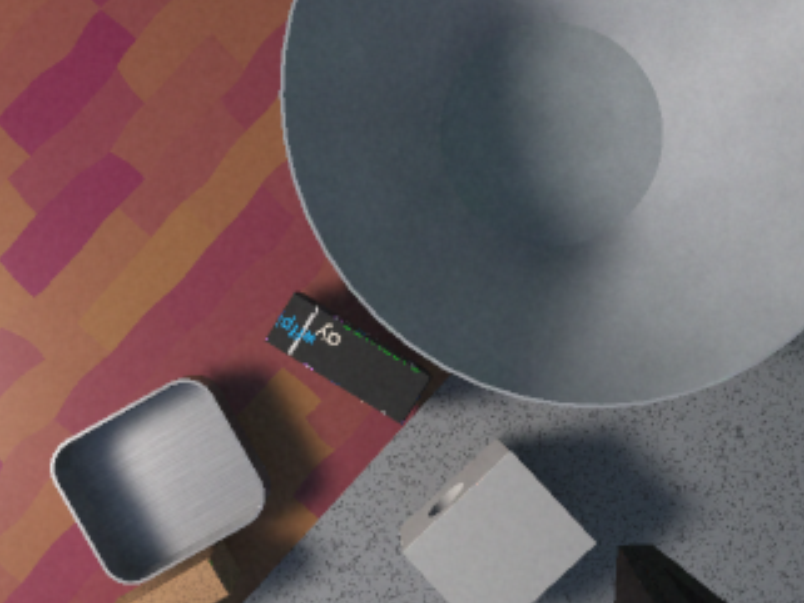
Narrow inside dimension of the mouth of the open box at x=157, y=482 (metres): 0.066 metres
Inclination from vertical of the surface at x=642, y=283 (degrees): 37 degrees
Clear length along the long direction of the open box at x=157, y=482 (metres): 0.074 metres
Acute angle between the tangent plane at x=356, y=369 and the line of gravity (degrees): 90 degrees
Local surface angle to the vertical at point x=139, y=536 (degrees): 90 degrees
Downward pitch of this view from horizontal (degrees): 88 degrees
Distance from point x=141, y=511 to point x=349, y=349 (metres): 0.129 metres
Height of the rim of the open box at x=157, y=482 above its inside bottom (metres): 0.022 metres
